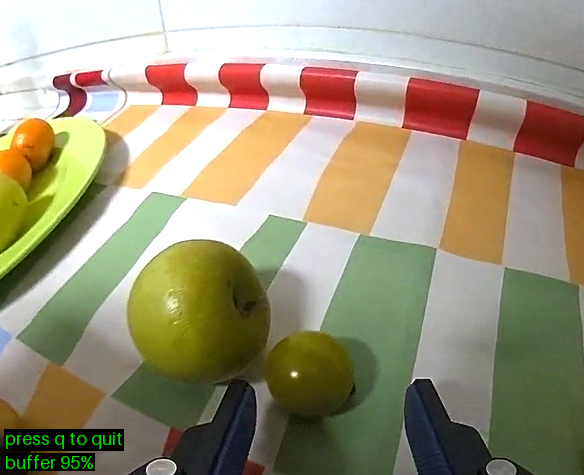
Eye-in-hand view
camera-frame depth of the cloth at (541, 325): 14.7cm
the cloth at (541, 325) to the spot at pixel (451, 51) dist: 18.5cm
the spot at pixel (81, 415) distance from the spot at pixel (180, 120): 23.6cm
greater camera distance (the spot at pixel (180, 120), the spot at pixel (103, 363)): the spot at pixel (180, 120)
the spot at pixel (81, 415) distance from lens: 13.8cm
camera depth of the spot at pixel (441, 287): 16.8cm
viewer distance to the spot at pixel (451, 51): 24.0cm
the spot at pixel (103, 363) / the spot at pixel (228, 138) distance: 17.5cm
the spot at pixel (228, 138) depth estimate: 28.0cm
